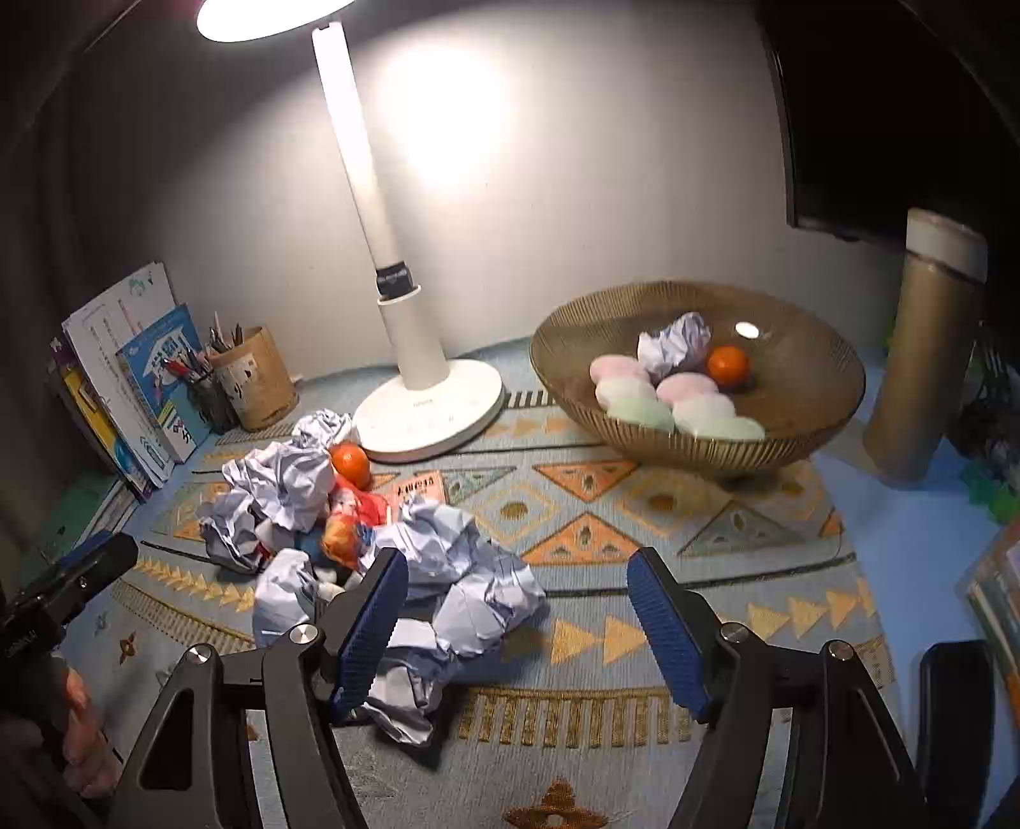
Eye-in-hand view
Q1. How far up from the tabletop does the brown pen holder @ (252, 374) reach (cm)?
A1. It stands 11 cm high.

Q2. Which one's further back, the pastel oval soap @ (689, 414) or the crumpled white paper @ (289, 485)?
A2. It's the pastel oval soap.

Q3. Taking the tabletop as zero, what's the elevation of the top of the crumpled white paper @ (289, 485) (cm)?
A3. Its top is 9 cm up.

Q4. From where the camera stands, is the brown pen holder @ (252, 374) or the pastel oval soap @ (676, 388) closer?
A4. The nearer one is the pastel oval soap.

